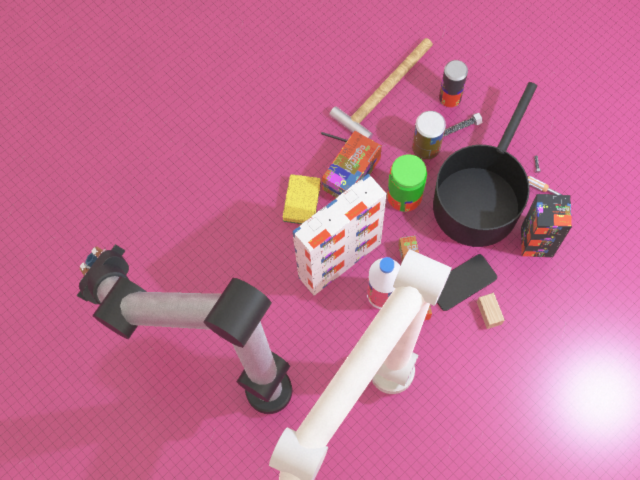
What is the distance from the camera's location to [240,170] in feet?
7.289

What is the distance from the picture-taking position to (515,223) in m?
2.101

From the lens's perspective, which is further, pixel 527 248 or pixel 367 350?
pixel 527 248

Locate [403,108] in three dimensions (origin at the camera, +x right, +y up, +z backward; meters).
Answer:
(0.196, 0.309, -2.269)

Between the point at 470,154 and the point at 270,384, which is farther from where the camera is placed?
the point at 470,154

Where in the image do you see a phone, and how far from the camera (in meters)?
(466, 281), 2.109 meters

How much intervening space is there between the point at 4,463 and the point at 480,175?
1.206m

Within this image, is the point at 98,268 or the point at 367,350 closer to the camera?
the point at 367,350

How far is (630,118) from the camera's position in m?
2.248

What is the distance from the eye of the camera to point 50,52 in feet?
7.680

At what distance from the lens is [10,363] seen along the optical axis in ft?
6.805

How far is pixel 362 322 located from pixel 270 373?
0.351 metres

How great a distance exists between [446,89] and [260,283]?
24.02 inches

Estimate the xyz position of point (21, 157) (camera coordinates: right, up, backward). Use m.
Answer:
(-0.694, 0.192, -2.244)

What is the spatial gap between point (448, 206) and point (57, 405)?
956mm

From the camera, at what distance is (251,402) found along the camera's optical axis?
200.0cm

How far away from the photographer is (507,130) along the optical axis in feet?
6.919

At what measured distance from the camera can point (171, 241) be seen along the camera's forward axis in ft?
7.100

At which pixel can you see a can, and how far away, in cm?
[428,135], 210.9 cm
